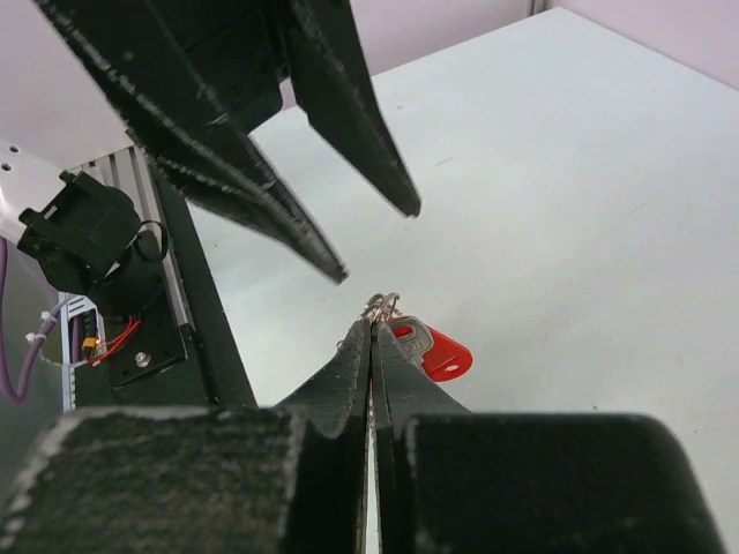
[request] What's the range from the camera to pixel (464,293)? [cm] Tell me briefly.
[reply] Pixel (464,293) lies at roughly 44.2 cm from the camera.
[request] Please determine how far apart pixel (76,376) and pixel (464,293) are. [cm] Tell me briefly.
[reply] Pixel (464,293) lies at a distance from pixel (76,376) of about 38.5 cm.
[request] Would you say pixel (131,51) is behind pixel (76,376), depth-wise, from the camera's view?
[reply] no
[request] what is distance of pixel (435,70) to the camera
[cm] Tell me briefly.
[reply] The estimated depth of pixel (435,70) from the camera is 69.6 cm.
